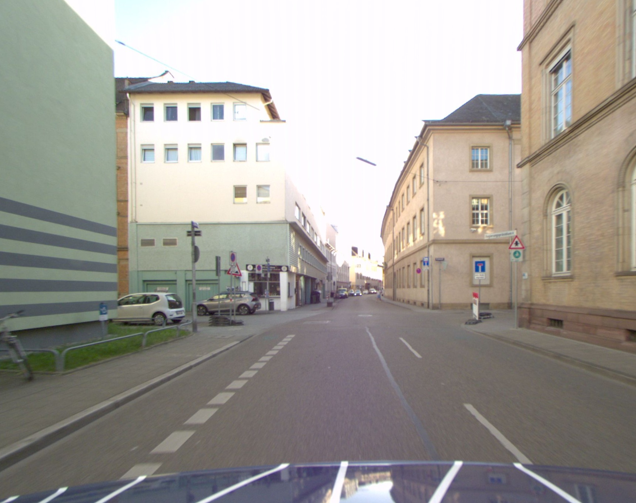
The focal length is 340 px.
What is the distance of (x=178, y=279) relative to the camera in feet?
81.8

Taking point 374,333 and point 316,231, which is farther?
point 316,231

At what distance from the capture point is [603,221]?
7.92 m

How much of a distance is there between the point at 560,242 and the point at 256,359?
991 cm

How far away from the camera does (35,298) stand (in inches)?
326

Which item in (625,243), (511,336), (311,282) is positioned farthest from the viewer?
(311,282)

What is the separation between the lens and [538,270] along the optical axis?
34.9ft

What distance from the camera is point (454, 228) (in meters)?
23.7

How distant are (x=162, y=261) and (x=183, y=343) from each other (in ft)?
54.0

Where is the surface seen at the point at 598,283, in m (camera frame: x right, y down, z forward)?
(7.12, 0.79, 7.95)

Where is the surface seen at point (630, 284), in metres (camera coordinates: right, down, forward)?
(6.99, 0.73, 6.95)

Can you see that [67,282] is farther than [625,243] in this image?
Yes

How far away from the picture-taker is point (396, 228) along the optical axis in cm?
4383

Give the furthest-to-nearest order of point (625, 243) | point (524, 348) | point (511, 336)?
1. point (511, 336)
2. point (524, 348)
3. point (625, 243)

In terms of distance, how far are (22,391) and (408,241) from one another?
31.5 meters

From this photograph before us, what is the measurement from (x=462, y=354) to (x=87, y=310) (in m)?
10.1

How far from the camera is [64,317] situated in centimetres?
904

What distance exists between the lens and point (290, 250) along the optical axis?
24461 millimetres

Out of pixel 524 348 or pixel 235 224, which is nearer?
pixel 524 348

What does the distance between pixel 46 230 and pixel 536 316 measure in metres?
14.1

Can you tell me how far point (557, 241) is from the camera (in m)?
10.2

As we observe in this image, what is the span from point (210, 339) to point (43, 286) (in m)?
4.51

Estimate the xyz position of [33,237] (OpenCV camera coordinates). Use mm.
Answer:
(-6486, -243, 8408)
